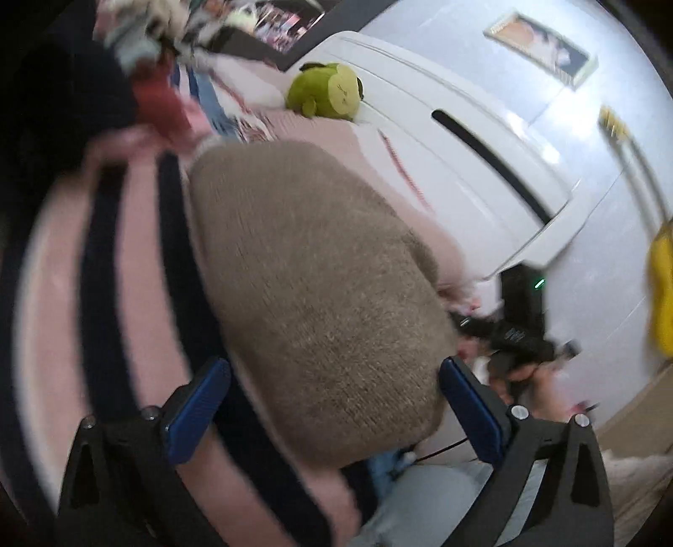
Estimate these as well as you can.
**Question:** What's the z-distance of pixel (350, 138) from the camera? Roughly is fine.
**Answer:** Close to 0.69m.

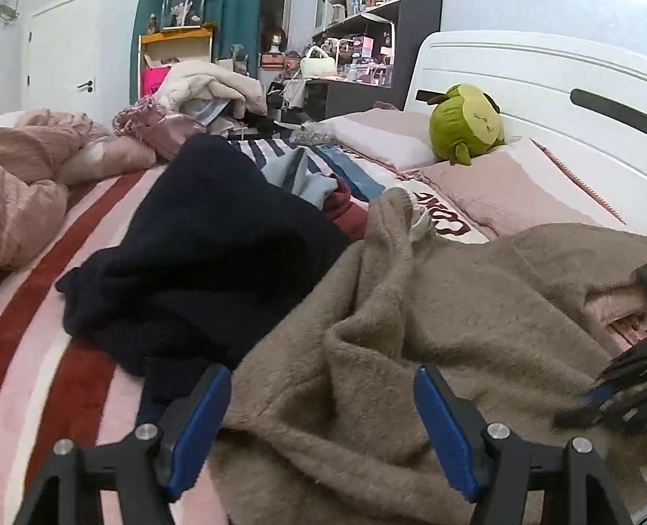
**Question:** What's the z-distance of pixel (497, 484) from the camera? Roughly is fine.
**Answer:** Close to 0.05m.

